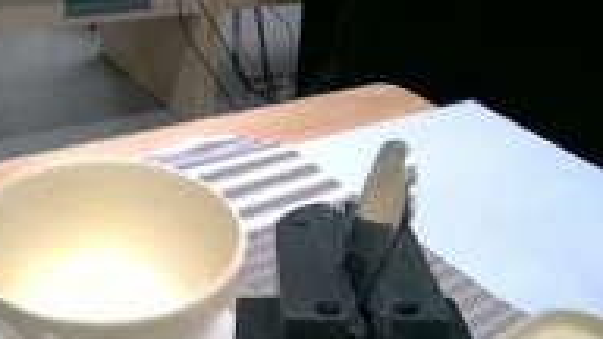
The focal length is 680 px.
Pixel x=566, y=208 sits 520 mm from the camera.
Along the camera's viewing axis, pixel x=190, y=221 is 341 mm out.
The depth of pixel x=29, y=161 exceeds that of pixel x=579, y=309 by 104 mm.
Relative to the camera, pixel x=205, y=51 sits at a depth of 1738 mm.
